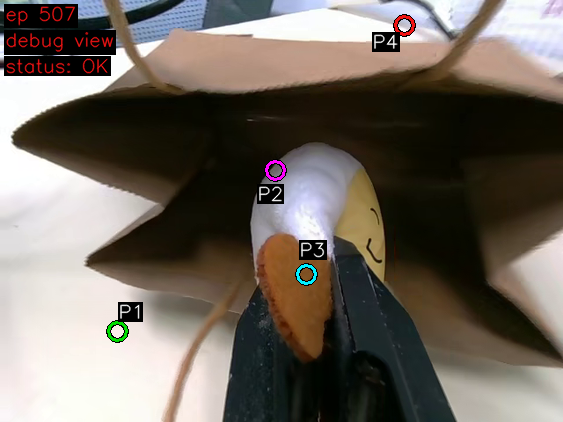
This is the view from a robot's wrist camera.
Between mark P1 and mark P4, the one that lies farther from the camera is mark P4.
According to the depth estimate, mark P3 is 3 inches from the camera.
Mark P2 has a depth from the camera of 4 inches.
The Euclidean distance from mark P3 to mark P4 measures 25 inches.
